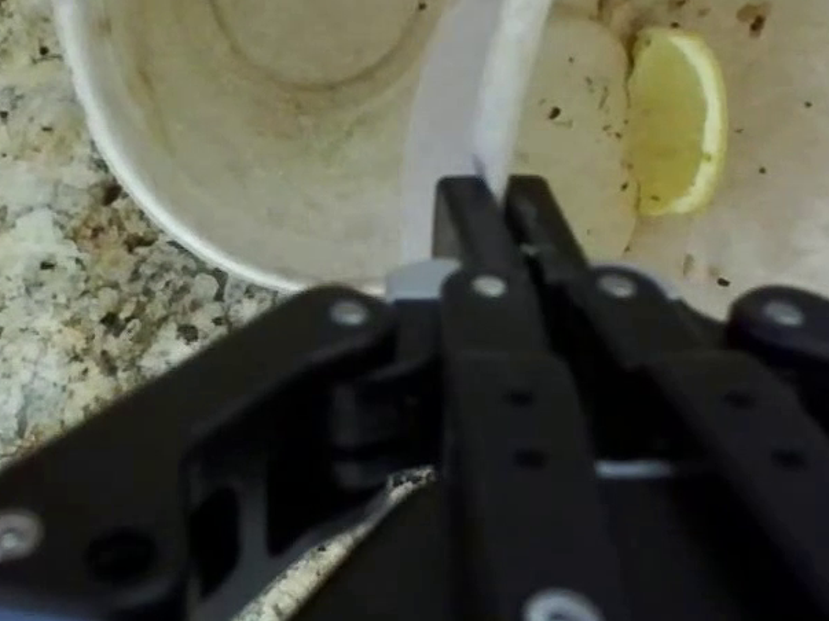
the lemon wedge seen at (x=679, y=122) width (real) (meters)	0.023
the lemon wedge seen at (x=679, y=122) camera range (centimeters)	23.8
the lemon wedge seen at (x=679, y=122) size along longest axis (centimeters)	4.4
